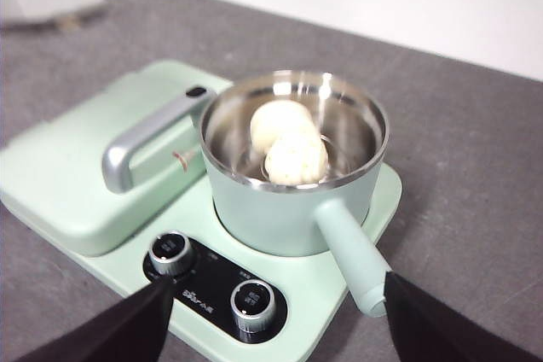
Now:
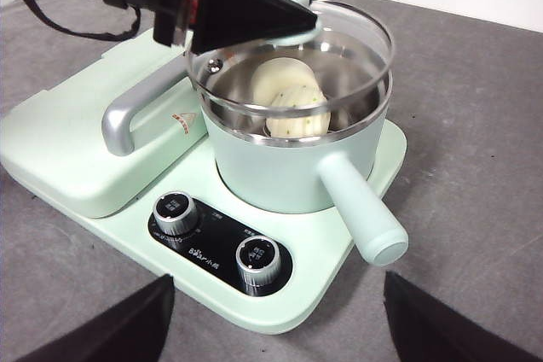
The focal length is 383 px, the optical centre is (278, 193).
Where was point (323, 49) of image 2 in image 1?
[322, 94]
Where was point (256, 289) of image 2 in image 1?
[249, 335]
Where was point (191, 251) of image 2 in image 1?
[185, 293]
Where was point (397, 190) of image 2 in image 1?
[392, 233]
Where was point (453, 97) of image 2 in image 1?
[448, 140]
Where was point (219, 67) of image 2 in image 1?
[219, 109]
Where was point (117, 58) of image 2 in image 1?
[120, 91]
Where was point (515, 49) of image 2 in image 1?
[507, 94]
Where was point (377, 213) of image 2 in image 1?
[371, 262]
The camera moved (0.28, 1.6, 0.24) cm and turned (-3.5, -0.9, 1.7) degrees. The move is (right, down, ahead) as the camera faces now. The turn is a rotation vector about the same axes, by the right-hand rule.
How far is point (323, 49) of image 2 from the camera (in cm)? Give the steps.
Same point in image 1: (322, 94)
Lens distortion: small
Corrected for the turn = (322, 94) rotated by (3.5, 0.9, -1.7) degrees = (326, 67)
Parallax in y = 67 - 49 = 18 px
Pixels from centre = 67 - 193 = -126 px
Depth = (focal length · move down - pixels from centre · move ahead) / parallax = (383 · 1.6 - (-126) · 0.24) / 18 = (612.8 - (-30.24)) / 18 = 643.04 / 18 = 35.7 cm
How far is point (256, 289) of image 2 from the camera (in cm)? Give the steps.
Same point in image 1: (249, 335)
Lens distortion: small
Corrected for the turn = (249, 335) rotated by (3.5, 0.9, -1.7) degrees = (259, 310)
Parallax in y = 310 - 289 = 21 px
Pixels from centre = 310 - 193 = 117 px
Depth = (focal length · move down - pixels from centre · move ahead) / parallax = (383 · 1.6 - 117 · 0.24) / 21 = (612.8 - 28.08) / 21 = 584.72 / 21 = 27.8 cm
